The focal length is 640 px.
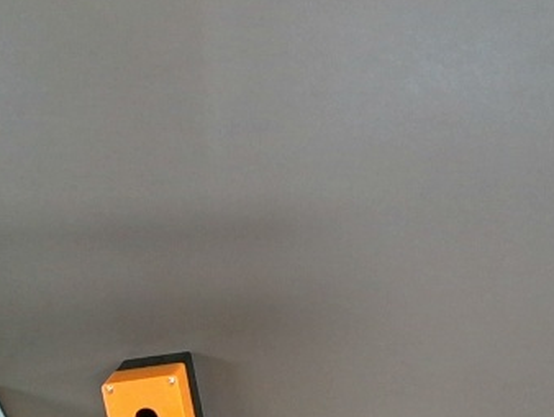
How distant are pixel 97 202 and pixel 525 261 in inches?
16.55

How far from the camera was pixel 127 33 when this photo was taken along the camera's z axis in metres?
0.61

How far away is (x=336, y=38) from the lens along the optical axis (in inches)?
23.28

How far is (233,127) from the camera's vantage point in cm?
61.0

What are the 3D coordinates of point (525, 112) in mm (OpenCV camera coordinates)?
(234, -91, 583)

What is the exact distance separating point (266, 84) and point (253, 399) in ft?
1.03

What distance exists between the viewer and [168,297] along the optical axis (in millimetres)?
637

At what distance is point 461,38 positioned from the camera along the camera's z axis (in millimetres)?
581

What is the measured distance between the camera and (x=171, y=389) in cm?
58.5

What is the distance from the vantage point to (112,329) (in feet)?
2.12

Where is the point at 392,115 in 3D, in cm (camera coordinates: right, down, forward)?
(10.9, -8.7, 59.5)

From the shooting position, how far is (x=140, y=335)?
2.114 feet

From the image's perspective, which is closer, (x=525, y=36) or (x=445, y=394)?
(x=525, y=36)

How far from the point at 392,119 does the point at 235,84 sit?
15.2 cm

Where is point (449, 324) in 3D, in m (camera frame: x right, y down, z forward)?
(0.171, 0.115, 0.615)

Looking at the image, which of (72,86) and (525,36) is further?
(72,86)

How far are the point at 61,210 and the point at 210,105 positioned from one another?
17.9 cm

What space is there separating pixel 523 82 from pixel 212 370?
41.2 cm

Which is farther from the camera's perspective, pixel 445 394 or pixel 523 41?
pixel 445 394

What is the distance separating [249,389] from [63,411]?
0.636ft

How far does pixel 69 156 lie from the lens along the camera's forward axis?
2.060 feet
